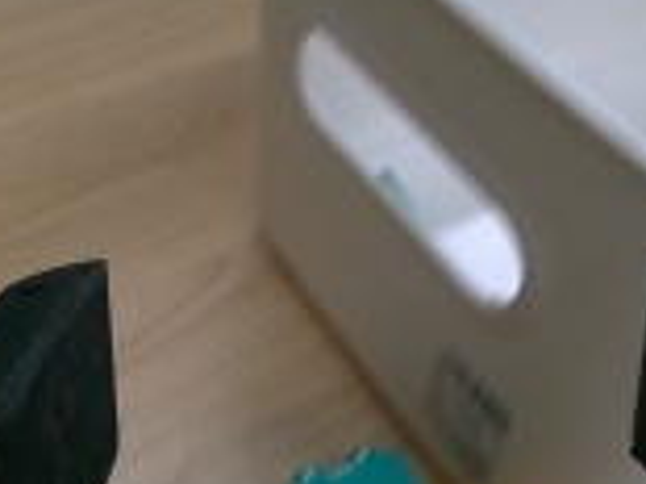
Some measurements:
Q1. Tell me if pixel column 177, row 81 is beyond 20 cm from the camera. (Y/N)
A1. Y

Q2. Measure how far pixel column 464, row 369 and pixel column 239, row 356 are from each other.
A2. 9.3 cm or so.

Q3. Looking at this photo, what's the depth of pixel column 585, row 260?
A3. Roughly 16.4 cm.

